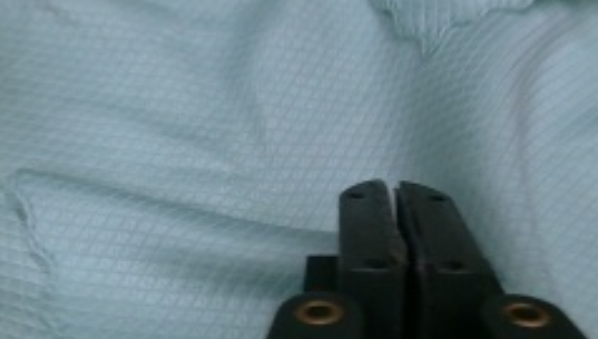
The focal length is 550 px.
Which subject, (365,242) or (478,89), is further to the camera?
(478,89)

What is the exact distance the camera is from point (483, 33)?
0.497 feet

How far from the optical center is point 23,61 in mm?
148

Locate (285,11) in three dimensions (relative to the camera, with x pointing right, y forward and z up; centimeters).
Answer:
(-0.3, 15.5, 4.3)

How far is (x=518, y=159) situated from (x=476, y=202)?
0.093ft

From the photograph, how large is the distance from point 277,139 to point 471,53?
0.191ft

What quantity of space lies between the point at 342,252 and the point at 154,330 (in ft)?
0.193

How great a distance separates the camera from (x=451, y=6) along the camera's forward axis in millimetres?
156

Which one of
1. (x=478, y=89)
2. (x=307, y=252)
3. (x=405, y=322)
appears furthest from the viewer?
(x=478, y=89)

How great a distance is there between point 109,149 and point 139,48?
3.0 cm

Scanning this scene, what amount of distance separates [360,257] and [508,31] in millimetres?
103

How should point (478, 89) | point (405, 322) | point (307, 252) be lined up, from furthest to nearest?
point (478, 89)
point (307, 252)
point (405, 322)

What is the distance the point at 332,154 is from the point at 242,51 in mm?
38

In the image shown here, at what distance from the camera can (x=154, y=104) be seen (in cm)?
14.3

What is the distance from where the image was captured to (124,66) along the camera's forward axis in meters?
0.147

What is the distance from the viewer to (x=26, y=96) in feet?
0.472

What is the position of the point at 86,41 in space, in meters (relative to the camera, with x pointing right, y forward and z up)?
(-0.055, 0.151, 0.033)

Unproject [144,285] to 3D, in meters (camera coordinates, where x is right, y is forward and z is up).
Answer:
(-0.034, 0.123, -0.026)

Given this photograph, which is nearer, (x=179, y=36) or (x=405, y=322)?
(x=405, y=322)

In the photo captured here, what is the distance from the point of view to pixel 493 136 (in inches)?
5.19

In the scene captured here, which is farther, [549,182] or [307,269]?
[549,182]

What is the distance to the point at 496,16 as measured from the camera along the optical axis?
0.154m

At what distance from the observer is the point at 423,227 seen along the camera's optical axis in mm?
87
